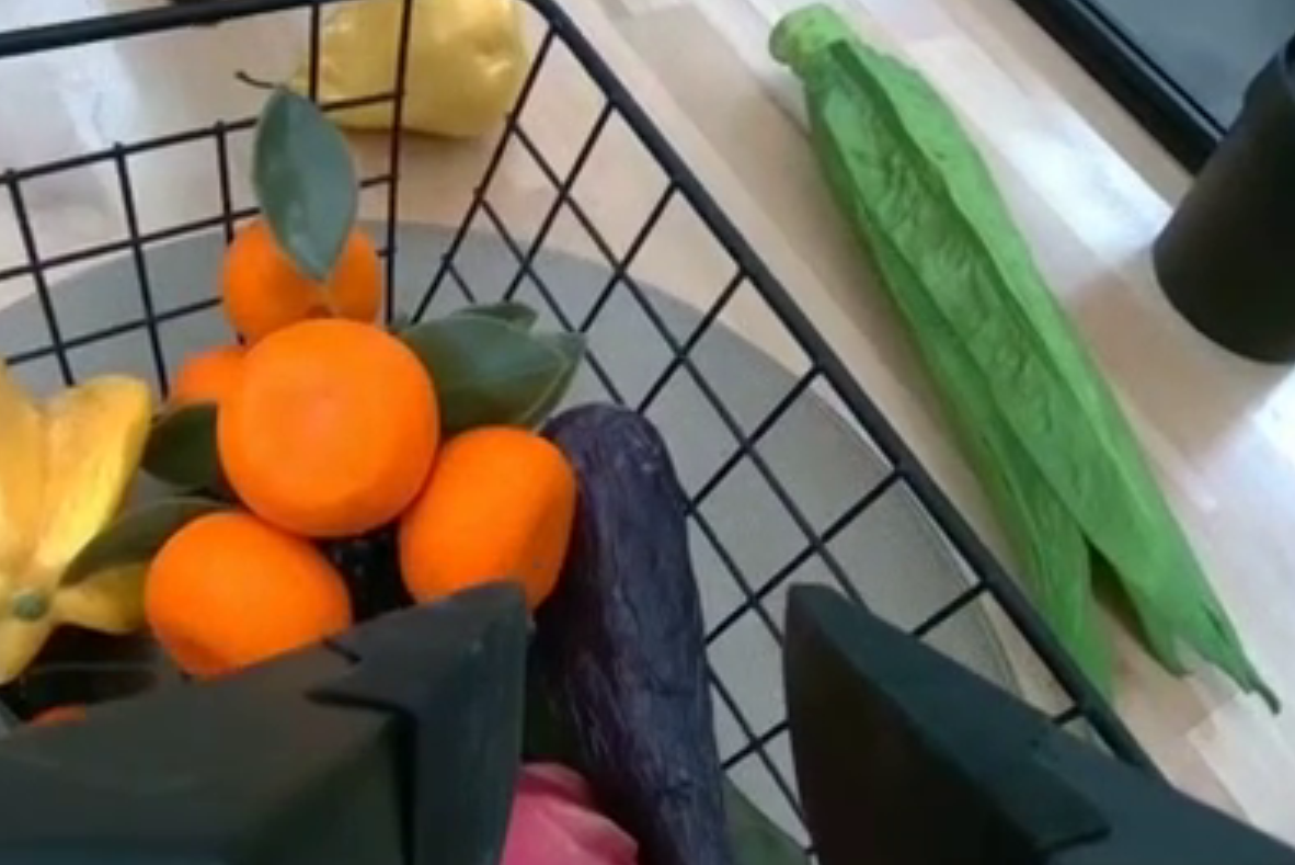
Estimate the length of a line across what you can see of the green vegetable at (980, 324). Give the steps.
Real size ~ 30.4 cm
Opposite edges: (809, 8), (1167, 670)
Size in the image = sqrt((1167 - 809)**2 + (670 - 8)**2) = 753 px
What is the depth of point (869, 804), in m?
0.081
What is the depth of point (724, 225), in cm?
24.1
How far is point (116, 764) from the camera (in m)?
0.051
